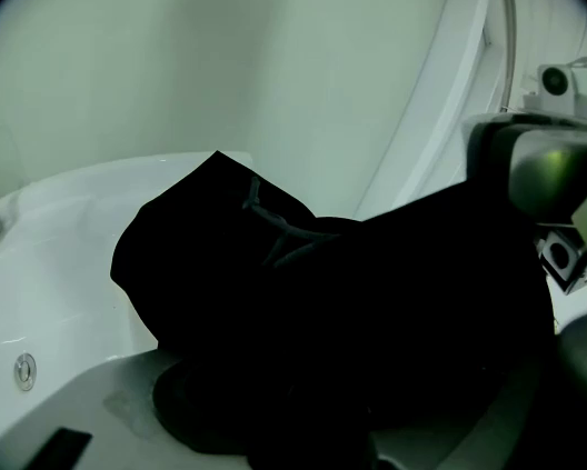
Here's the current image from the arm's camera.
the point at (335,136) z distance from camera (inches) = 21.6
camera depth of the point at (322,168) (inches) = 24.5
real distance the point at (325,99) to the point at (335,136) (inches) = 5.5
